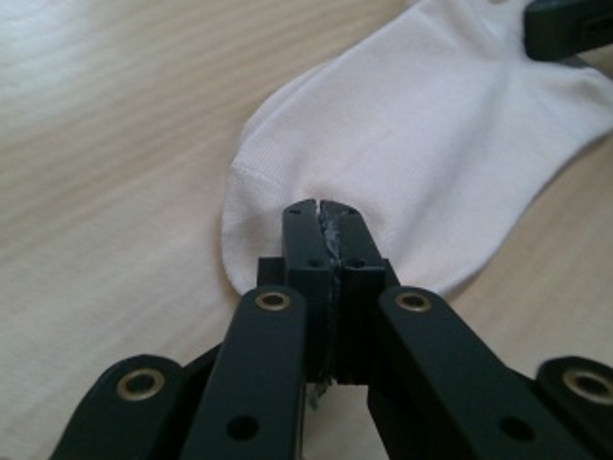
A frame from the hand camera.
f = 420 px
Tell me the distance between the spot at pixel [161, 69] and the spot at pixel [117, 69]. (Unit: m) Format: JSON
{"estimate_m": 0.014}
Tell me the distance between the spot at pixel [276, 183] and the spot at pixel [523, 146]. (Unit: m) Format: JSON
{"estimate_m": 0.104}
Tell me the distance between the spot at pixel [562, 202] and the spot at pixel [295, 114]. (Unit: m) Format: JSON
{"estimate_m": 0.107}
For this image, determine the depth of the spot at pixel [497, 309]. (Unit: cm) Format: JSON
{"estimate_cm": 12.9}
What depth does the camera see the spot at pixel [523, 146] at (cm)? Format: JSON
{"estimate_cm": 16.0}
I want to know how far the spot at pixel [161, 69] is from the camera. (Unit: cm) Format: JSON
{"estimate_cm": 13.6}
